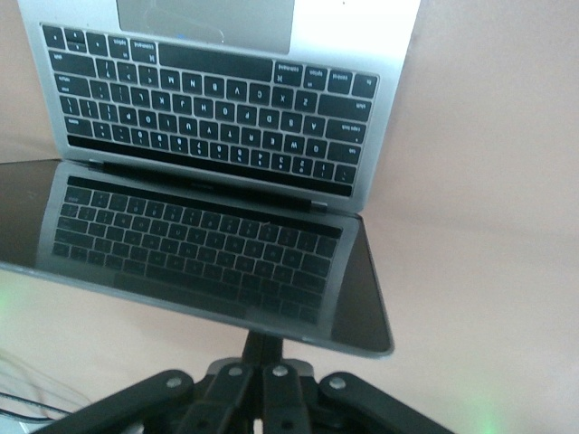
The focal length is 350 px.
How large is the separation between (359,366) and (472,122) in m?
0.320

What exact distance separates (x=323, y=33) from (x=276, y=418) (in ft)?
0.811

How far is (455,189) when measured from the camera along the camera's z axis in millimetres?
304

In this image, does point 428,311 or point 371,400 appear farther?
point 428,311

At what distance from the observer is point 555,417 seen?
435 millimetres

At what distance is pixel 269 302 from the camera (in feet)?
0.530

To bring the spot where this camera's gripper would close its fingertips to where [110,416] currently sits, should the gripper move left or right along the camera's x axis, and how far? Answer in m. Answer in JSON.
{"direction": "left", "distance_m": 0.038}

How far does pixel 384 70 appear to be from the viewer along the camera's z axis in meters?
0.256

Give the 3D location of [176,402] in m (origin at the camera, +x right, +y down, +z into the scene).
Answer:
(-0.034, 0.055, 0.104)

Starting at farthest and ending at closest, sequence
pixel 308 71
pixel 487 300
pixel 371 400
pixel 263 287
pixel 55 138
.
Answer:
1. pixel 487 300
2. pixel 55 138
3. pixel 308 71
4. pixel 263 287
5. pixel 371 400

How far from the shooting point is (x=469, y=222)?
318mm

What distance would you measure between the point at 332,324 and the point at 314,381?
0.034 metres

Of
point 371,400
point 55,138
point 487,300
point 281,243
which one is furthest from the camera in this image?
point 487,300

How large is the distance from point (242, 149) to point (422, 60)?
15.9 centimetres

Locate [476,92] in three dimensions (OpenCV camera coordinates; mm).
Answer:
(139, -95, 262)

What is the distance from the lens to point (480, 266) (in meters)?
0.339

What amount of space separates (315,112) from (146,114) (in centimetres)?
14.9

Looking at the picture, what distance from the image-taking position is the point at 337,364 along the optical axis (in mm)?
450

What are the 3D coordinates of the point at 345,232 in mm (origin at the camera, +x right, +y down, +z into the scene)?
(42, 11, 274)

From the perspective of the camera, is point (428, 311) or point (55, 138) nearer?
point (55, 138)

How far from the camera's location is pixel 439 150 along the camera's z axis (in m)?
0.289

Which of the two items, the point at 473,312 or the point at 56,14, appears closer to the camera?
the point at 56,14

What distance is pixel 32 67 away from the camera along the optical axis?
1.014ft

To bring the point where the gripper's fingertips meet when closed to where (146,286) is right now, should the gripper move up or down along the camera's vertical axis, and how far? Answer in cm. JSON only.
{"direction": "up", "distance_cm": 2.9}

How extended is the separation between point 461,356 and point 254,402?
364 mm

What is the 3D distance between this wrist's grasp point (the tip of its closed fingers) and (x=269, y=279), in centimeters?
3.4

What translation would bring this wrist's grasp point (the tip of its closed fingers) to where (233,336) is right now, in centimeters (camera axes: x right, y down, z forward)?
(-6.4, 9.4, 29.1)
